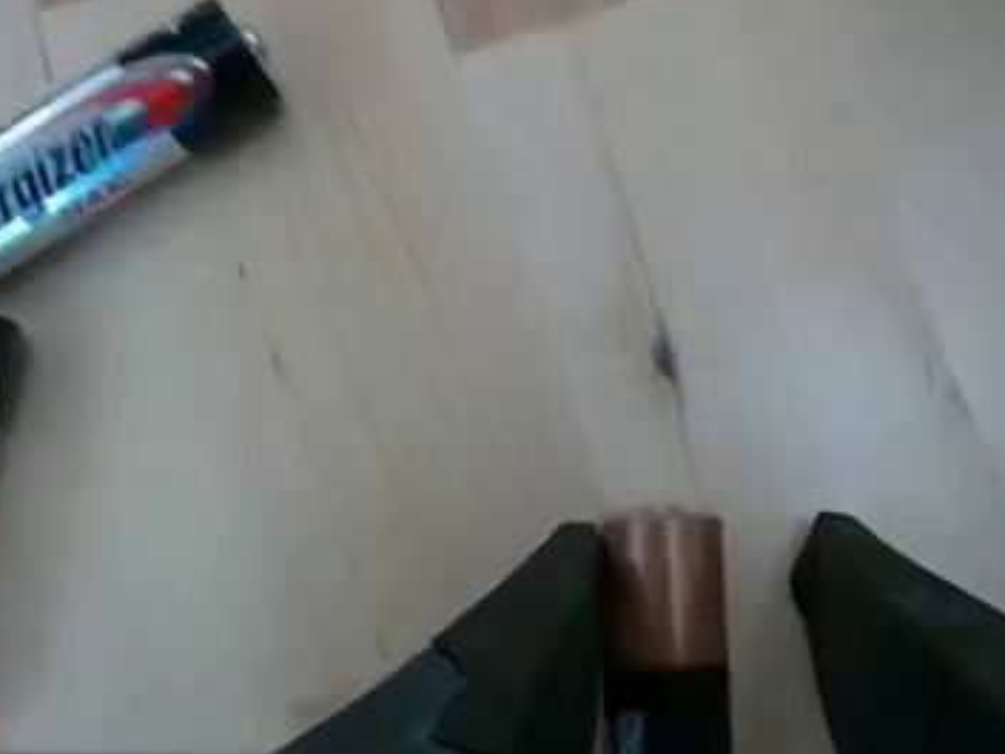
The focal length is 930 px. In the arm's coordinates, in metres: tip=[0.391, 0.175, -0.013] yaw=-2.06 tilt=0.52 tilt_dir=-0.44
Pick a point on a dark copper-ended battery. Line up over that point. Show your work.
Dark copper-ended battery: at (661, 644)
Where the gripper would land: (702, 577)
Gap right in the image: about -0.004 m
Gap up in the image: about -0.007 m
Image right, in the arm's axes = (cos(yaw), sin(yaw)) = (cos(-2.06), sin(-2.06)) = (-0.470, -0.883)
Image up, in the arm's axes = (-sin(yaw), cos(yaw)) = (0.883, -0.470)
Move = gap right * image right + gap up * image up = -0.004 * (-0.470, -0.883) + (-0.007) * (0.883, -0.470) = (-0.004, 0.007) m
Target = tip + move = (0.391, 0.175) + (-0.004, 0.007) = (0.387, 0.182) m
Length of the move = sqrt((-0.004)^2 + 0.007^2) = 0.008 m
Lined up to begin with (within 0.02 m)? 0.008 < 0.02, so yes
